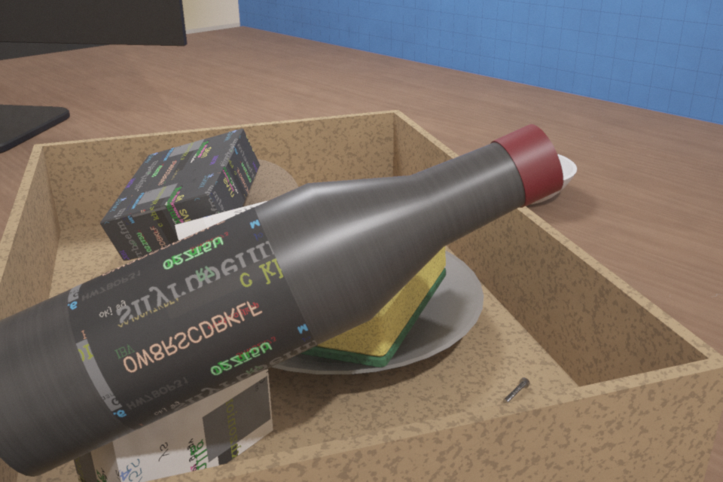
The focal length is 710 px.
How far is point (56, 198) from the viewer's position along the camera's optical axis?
0.57 metres

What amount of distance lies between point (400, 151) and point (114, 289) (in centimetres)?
39.6

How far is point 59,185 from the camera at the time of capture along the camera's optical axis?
56.5cm

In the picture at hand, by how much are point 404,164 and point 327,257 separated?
0.37 m

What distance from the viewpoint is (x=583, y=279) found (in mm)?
371

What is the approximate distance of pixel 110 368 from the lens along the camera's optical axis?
246 mm

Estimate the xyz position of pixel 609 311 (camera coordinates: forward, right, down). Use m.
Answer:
(0.352, 0.123, 0.035)

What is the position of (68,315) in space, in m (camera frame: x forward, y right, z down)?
(0.253, -0.104, 0.026)

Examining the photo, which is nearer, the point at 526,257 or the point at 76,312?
the point at 76,312

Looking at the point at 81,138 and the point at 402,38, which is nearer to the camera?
the point at 81,138

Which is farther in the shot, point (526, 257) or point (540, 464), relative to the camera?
point (526, 257)

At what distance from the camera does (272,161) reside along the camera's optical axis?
1.997ft

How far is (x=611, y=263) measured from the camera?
0.52 meters

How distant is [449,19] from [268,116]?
1.215 ft

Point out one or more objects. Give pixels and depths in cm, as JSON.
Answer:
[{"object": "bottle", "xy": [241, 297], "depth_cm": 25.1}]

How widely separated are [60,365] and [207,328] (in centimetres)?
5.1

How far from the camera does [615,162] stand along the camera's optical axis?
0.72m

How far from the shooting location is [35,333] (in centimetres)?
25.1
